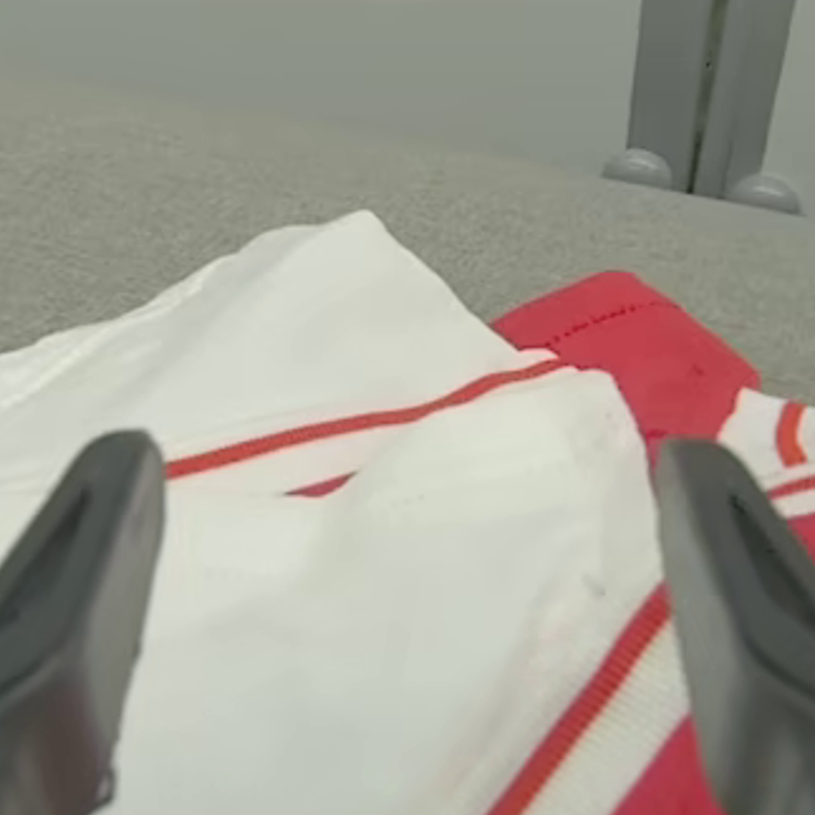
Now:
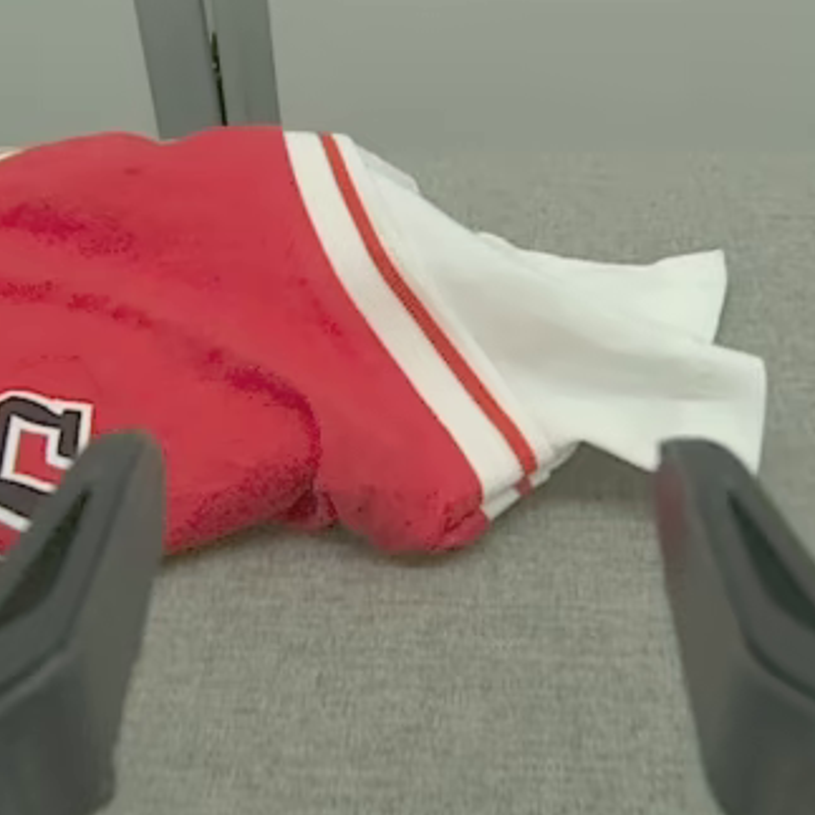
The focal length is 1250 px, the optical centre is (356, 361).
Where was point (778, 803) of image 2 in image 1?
on the gripper
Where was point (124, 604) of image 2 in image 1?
on the gripper
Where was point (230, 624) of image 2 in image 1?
out of view
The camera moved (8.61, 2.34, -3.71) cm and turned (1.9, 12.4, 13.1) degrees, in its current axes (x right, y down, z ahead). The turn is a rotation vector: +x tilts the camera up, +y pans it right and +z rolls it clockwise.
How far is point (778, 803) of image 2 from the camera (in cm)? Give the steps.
In image 1: it moves with the camera, so can't triangulate
Depth by eye ≈ 8.1 cm
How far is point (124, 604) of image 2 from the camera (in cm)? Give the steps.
In image 1: it moves with the camera, so can't triangulate
Depth by eye ≈ 9.4 cm
